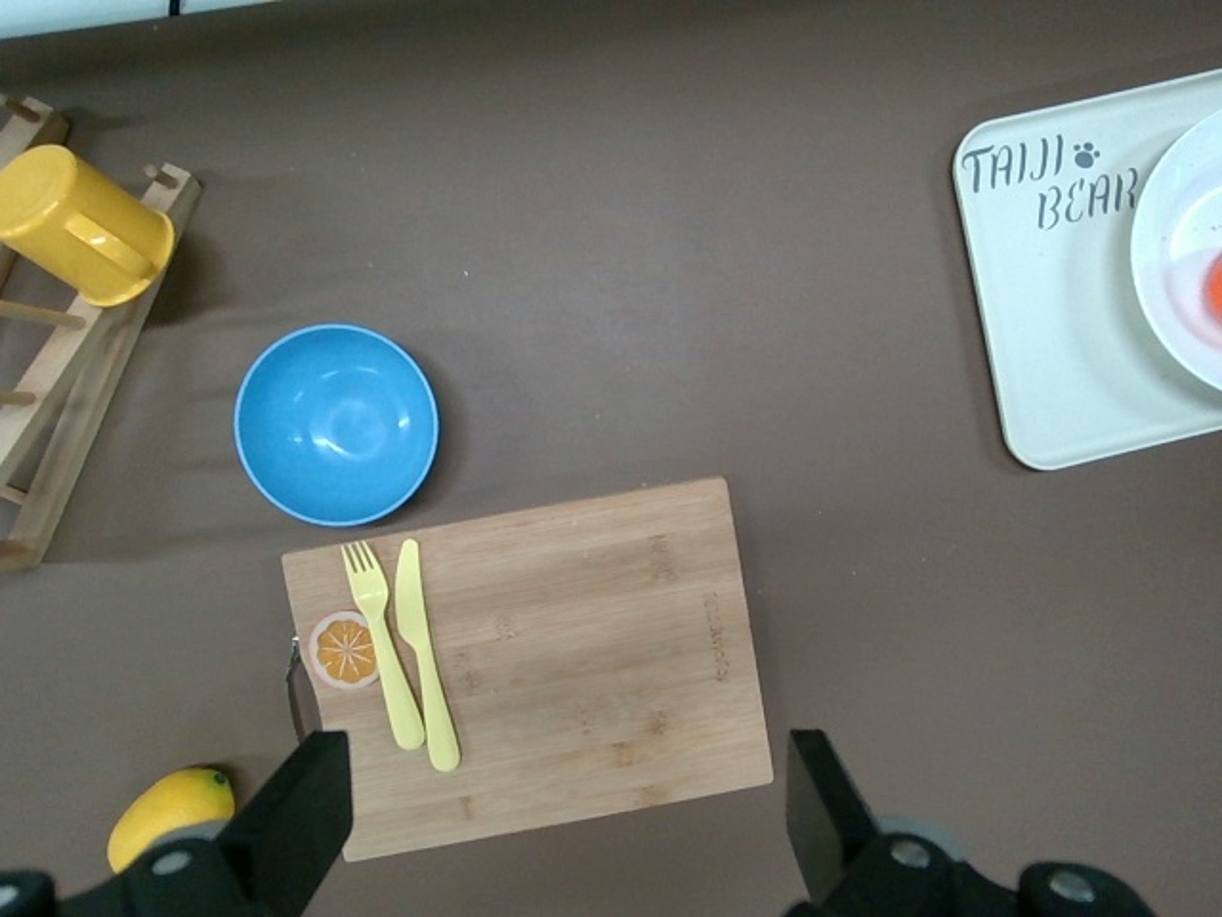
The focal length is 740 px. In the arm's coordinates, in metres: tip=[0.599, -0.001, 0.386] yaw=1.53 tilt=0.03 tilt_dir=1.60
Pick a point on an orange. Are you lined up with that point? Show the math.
Orange: pixel (340, 644)
Spot straight below the gripper: (587, 507)
Gap right in the image ≈ -0.181 m
Gap up in the image ≈ -0.095 m
Image right, in the arm's axes = (cos(yaw), sin(yaw)) = (cos(1.53), sin(1.53)) = (0.041, 0.999)
Image up, in the arm's axes = (-sin(yaw), cos(yaw)) = (-0.999, 0.041)
Move = gap right × image right + gap up × image up = -0.181 × (0.041, 0.999) + (-0.095) × (-0.999, 0.041) = (0.087, -0.185) m
New position = tip + move = (0.599, -0.001) + (0.087, -0.185) = (0.686, -0.186) m
Length of the move = √(0.087² + (-0.185)²) = 0.204 m
Lined up (within 0.02 m)? 0.204 ≥ 0.02, so no
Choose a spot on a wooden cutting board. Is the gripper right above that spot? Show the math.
Wooden cutting board: pixel (592, 629)
Spot straight below the gripper: (587, 507)
Gap right in the image ≈ 0.002 m
Gap up in the image ≈ -0.090 m
Image right, in the arm's axes = (cos(yaw), sin(yaw)) = (cos(1.53), sin(1.53)) = (0.041, 0.999)
Image up, in the arm's axes = (-sin(yaw), cos(yaw)) = (-0.999, 0.041)
Move = gap right × image right + gap up × image up = 0.002 × (0.041, 0.999) + (-0.090) × (-0.999, 0.041) = (0.090, -0.002) m
New position = tip + move = (0.599, -0.001) + (0.090, -0.002) = (0.689, -0.003) m
Length of the move = √(0.090² + (-0.002)²) = 0.090 m
Lined up (within 0.02 m)? 0.090 ≥ 0.02, so no
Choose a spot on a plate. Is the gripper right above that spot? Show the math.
Plate: pixel (337, 425)
Spot straight below the gripper: (587, 507)
Gap right in the image ≈ -0.180 m
Gap up in the image ≈ 0.064 m
Image right, in the arm's axes = (cos(yaw), sin(yaw)) = (cos(1.53), sin(1.53)) = (0.041, 0.999)
Image up, in the arm's axes = (-sin(yaw), cos(yaw)) = (-0.999, 0.041)
Move = gap right × image right + gap up × image up = -0.180 × (0.041, 0.999) + 0.064 × (-0.999, 0.041) = (-0.071, -0.177) m
New position = tip + move = (0.599, -0.001) + (-0.071, -0.177) = (0.528, -0.178) m
Length of the move = √((-0.071)² + (-0.177)²) = 0.191 m
Lined up (within 0.02 m)? 0.191 ≥ 0.02, so no
